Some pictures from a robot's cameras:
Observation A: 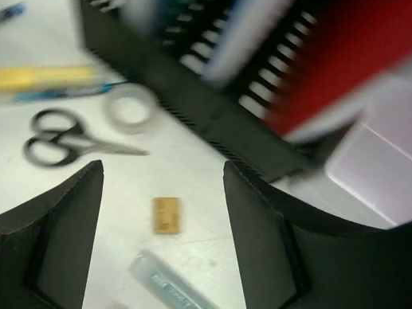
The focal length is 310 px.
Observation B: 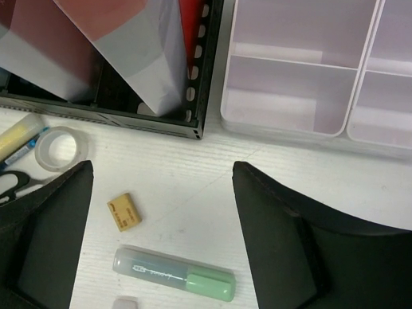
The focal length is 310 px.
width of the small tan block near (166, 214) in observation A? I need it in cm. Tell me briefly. The breadth of the small tan block near (166, 214) in observation A is about 2.6 centimeters.
